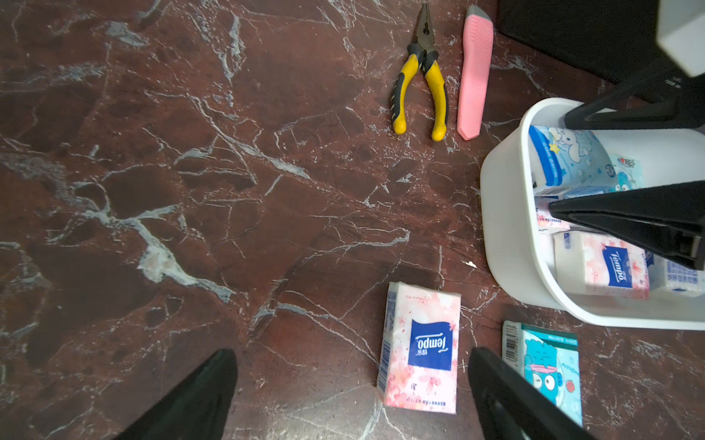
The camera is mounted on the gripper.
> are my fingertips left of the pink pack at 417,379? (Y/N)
Y
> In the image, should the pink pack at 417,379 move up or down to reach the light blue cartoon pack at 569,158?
Up
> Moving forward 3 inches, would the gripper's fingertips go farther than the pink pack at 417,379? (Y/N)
Y
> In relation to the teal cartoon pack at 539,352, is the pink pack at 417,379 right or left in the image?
Left
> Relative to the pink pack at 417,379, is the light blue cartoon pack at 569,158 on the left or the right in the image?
Right
